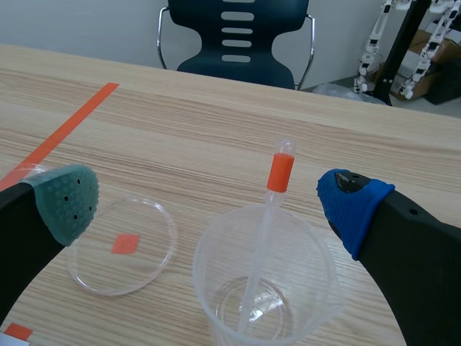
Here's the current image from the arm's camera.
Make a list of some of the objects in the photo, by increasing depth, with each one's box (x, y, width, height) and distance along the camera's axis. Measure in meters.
- orange tape strip: [267, 153, 27, 40], 0.153 m
- orange tape strip: [4, 323, 29, 18], 0.206 m
- orange tape strip: [111, 234, 28, 20], 0.255 m
- clear petri dish: [66, 198, 110, 98], 0.256 m
- clear petri dish: [0, 164, 48, 26], 0.304 m
- orange tape strip: [0, 83, 119, 108], 0.339 m
- dark blue chair: [157, 0, 158, 89], 1.010 m
- cardboard box: [409, 30, 52, 35], 1.461 m
- clear plastic bag: [312, 83, 74, 22], 1.502 m

